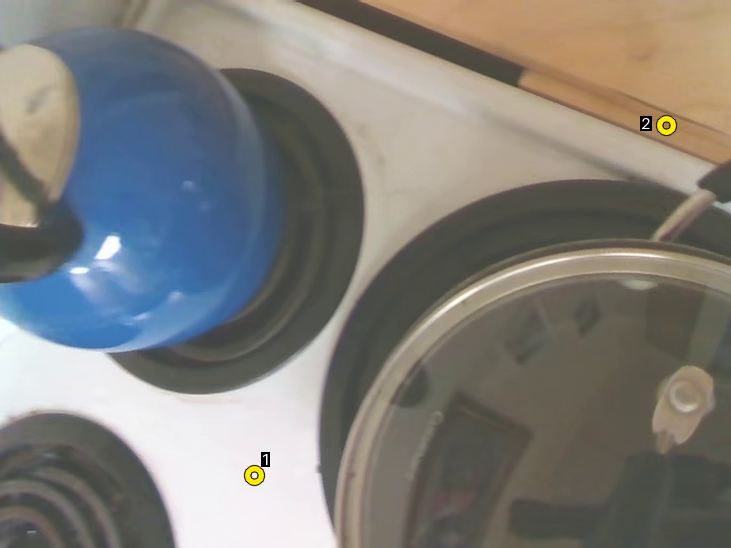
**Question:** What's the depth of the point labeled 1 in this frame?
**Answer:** 14.9 in

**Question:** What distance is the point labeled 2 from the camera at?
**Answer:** 13.5 in

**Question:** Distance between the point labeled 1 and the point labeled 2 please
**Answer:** 11.1 in

